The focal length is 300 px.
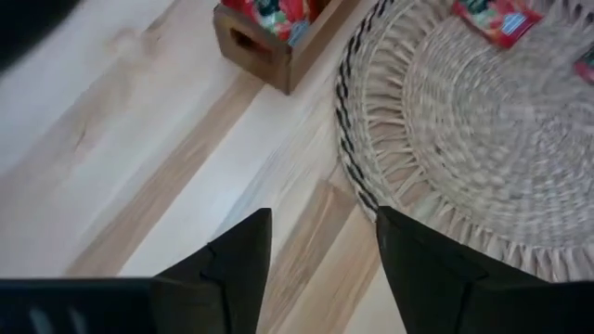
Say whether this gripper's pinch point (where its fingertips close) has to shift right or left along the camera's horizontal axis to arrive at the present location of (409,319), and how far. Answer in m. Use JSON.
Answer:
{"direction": "right", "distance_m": 0.021}

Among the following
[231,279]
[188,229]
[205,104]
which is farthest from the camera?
[205,104]

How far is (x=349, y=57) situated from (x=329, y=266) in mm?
197

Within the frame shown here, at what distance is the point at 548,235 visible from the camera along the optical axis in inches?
10.45

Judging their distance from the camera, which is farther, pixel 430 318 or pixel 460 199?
pixel 460 199

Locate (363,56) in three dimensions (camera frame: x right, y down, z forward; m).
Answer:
(0.063, -0.112, 0.294)

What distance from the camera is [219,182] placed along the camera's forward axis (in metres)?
0.260

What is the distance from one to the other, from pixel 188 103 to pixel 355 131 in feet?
0.508

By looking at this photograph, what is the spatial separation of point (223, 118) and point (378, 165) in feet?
0.481

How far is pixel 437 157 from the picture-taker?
276 mm

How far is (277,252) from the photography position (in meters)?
0.250

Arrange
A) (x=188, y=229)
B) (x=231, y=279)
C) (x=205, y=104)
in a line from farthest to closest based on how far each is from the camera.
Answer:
(x=205, y=104) > (x=188, y=229) > (x=231, y=279)

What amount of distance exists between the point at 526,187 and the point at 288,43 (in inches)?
9.91

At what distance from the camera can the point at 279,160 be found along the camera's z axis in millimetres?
269

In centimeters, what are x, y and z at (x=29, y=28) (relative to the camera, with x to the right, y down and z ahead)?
(-25.3, -13.3, 28.0)

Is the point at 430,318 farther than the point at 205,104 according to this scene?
No

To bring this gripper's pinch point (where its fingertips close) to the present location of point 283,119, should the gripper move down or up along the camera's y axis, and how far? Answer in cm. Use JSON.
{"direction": "up", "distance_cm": 6.6}

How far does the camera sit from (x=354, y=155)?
10.61 inches

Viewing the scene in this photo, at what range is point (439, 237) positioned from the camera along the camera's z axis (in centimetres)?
8.1

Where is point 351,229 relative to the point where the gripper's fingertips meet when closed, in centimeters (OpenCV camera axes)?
(3.5, 3.2, 14.9)

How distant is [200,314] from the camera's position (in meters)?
0.047

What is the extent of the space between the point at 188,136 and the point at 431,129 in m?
0.223

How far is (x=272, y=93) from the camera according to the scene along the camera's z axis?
0.931 ft

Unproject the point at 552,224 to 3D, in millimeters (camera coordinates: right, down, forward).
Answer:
(229, 48, 268)

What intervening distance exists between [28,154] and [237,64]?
19.5 cm

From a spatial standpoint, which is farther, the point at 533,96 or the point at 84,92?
the point at 533,96

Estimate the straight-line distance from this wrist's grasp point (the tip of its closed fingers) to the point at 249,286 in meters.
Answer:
0.042
